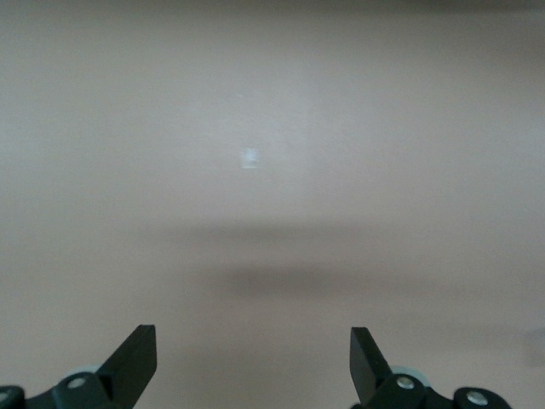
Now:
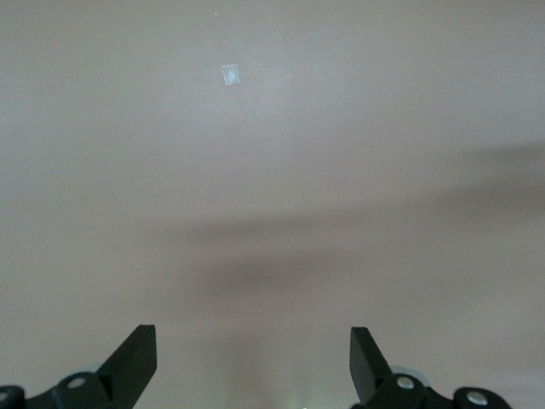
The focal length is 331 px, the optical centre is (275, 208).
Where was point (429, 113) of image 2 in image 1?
[456, 217]
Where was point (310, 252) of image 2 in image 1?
[317, 352]
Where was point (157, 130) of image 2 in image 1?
[165, 210]
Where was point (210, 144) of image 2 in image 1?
[221, 229]
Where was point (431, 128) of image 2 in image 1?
[457, 232]
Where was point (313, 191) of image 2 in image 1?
[326, 287]
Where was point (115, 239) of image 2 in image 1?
[107, 318]
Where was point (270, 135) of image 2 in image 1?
[285, 225]
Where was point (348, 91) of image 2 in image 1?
[372, 188]
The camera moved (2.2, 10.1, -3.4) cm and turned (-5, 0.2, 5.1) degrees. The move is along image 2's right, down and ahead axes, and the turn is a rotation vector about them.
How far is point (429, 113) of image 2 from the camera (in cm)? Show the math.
Same point in image 1: (456, 217)
Lens distortion: small
Without the rotation = (456, 217) rotated by (5, -0.2, -5.1) degrees = (454, 172)
Disparity in y = 172 - 113 = 59 px
Pixels from centre = 172 - 208 = -36 px
Depth = (focal length * move down - pixels from centre * move ahead) / disparity = (331 * 10.1 - (-36) * (-3.4)) / 59 = (3343.1 - 122.4) / 59 = 3220.7 / 59 = 54.6 cm
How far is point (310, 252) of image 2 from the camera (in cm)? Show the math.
Same point in image 1: (317, 352)
Lens distortion: small
Without the rotation = (317, 352) rotated by (5, -0.2, -5.1) degrees = (325, 315)
Disparity in y = 315 - 252 = 63 px
Pixels from centre = 315 - 208 = 107 px
Depth = (focal length * move down - pixels from centre * move ahead) / disparity = (331 * 10.1 - 107 * (-3.4)) / 63 = (3343.1 - (-363.8)) / 63 = 3706.9 / 63 = 58.8 cm
